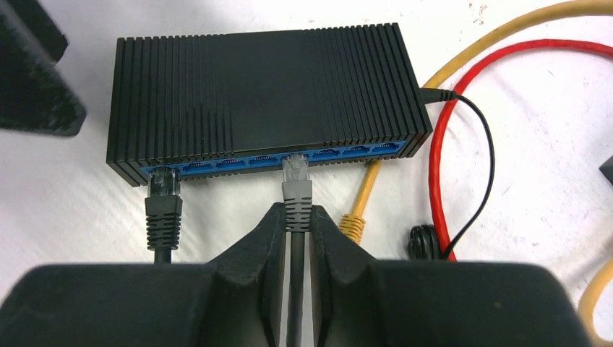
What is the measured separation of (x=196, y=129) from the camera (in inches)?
5.17

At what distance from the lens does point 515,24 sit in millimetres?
186

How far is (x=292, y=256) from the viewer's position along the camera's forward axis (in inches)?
5.17

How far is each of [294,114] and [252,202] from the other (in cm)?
5.8

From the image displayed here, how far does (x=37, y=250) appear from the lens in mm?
155

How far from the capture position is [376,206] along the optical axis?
0.18 metres

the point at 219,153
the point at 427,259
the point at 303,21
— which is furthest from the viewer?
the point at 303,21

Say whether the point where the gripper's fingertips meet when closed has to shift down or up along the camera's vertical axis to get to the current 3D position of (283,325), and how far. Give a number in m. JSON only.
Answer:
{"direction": "down", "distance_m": 0.054}

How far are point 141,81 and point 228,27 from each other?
0.07 metres

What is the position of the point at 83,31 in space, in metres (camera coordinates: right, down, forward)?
(-0.122, -0.078, 0.171)

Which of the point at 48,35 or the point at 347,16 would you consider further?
the point at 347,16

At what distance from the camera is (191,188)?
167mm

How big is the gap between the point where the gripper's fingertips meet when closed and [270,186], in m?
0.03

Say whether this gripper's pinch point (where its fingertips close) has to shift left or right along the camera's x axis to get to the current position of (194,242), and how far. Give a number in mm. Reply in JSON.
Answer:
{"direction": "left", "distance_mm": 54}

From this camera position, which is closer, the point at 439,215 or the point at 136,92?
the point at 136,92

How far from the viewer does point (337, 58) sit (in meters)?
0.15

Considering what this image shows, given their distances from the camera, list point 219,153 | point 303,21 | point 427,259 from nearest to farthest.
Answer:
point 219,153 < point 427,259 < point 303,21

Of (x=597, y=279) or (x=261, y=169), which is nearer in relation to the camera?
(x=261, y=169)

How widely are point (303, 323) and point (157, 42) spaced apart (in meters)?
0.16

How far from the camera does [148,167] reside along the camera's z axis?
13.0 centimetres

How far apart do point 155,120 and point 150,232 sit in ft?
0.15

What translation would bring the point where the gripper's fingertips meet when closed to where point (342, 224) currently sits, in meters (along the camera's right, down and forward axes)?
(0.023, 0.009, 0.019)

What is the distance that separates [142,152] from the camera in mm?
125

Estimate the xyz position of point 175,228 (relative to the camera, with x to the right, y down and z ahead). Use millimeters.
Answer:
(-53, 23, 130)

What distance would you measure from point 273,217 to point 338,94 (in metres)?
0.06

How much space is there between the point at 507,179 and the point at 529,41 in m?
0.09

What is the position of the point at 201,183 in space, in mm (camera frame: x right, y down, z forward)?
(-55, 6, 168)
